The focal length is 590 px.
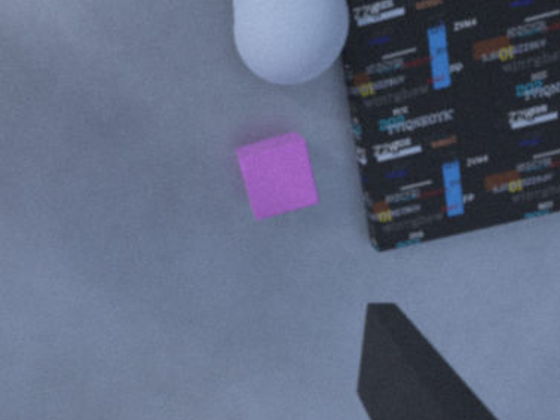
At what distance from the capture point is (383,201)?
1.063 ft

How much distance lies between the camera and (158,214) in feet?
1.059

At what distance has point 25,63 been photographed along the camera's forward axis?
292mm

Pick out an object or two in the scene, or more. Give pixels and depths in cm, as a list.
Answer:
- book (508, 33): 31.0 cm
- block (278, 175): 29.4 cm

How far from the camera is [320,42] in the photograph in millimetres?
264

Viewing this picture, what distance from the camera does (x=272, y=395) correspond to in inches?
14.29
